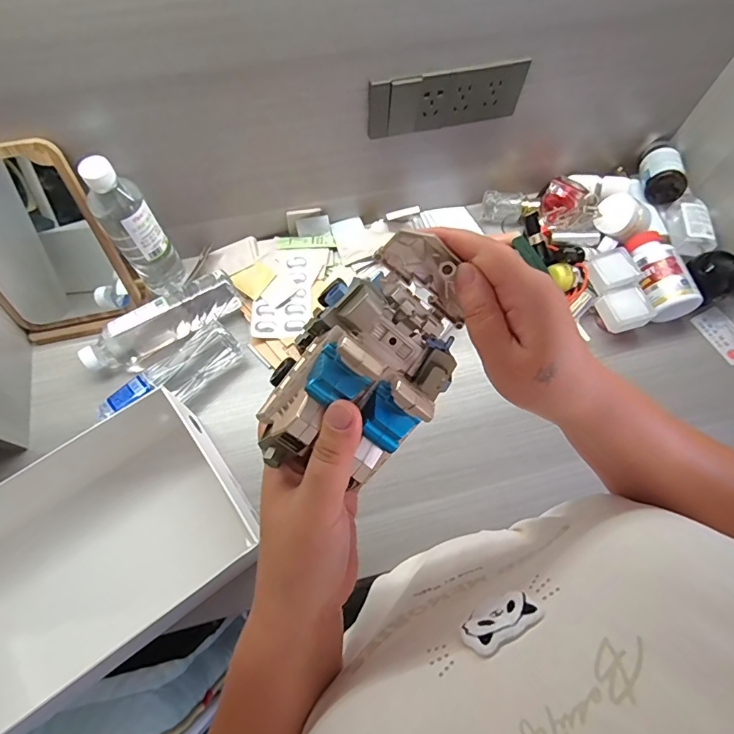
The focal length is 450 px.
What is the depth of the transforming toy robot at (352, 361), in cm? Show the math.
Endpoints: (439, 239), (296, 471)
Physical size ≈ 15.3 cm
Size in pixels = √((439 − 296)² + (471 − 239)²) = 273 px
Depth = focal length × physical size / size in pixels = 450 × 15.3 / 273 = 25.2 cm
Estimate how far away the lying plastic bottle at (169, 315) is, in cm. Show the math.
Endpoints: (86, 368), (231, 282)
Physical size ≈ 23.1 cm
Size in pixels = √((231 − 86)² + (368 − 282)²) = 169 px
Depth = focal length × physical size / size in pixels = 450 × 23.1 / 169 = 61.5 cm
